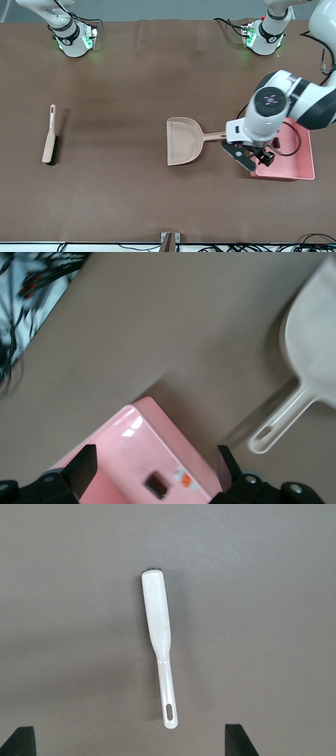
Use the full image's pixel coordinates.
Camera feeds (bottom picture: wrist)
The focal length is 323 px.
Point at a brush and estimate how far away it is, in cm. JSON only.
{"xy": [159, 630], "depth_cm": 56.7}
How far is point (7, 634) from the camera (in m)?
0.618
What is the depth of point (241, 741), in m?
0.140
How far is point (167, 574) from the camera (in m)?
0.600
